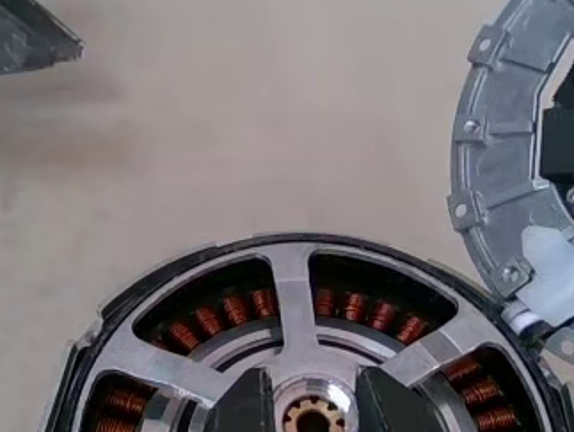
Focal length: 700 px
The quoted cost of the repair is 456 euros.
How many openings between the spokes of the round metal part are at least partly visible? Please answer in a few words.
Four openings
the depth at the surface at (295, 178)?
201 millimetres
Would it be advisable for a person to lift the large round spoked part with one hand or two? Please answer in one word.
Two
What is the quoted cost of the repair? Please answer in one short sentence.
The quoted cost of the repair is 456 euros.
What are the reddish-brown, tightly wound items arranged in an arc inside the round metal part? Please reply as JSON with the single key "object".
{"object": "copper wire windings"}
